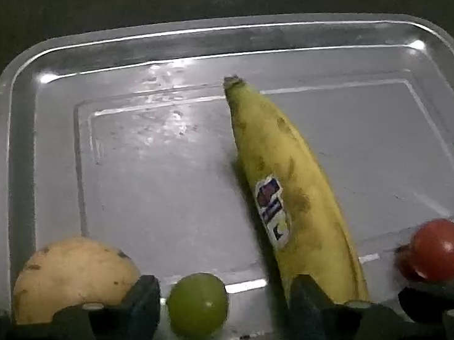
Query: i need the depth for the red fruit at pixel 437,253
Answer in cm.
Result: 19.0
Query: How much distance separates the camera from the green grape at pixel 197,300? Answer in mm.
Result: 179
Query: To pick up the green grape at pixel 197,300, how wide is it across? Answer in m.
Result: 0.025
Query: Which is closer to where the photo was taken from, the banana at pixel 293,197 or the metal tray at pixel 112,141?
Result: banana
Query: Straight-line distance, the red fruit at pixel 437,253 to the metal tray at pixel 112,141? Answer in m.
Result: 0.174
